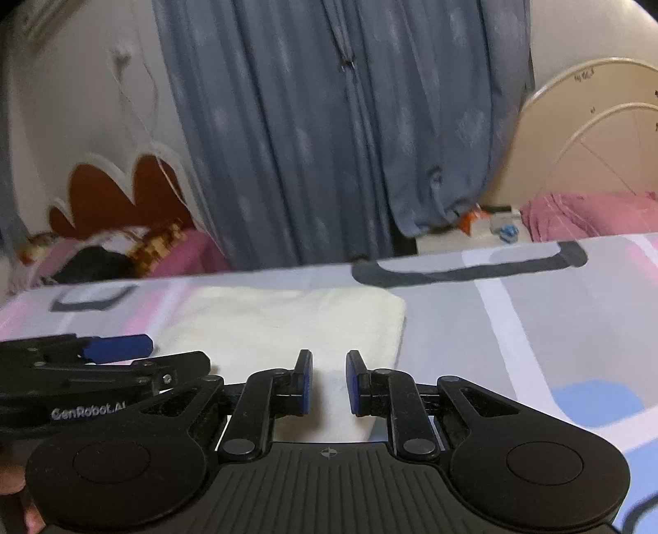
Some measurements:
Depth to the spot at pixel <553, 127>, please.
Answer: approx. 76.8cm
Need depth of the red headboard located at <119, 189> from the camera.
Answer: approx. 122.6cm
Given 85cm, is the spot at pixel <381, 228> nearer the camera than that? (yes/no)
Answer: no
I'd like the distance from the camera to the spot at pixel <215, 162>.
Answer: approx. 107.5cm
Find the depth of the spot at pixel <469, 102>.
Answer: approx. 77.0cm
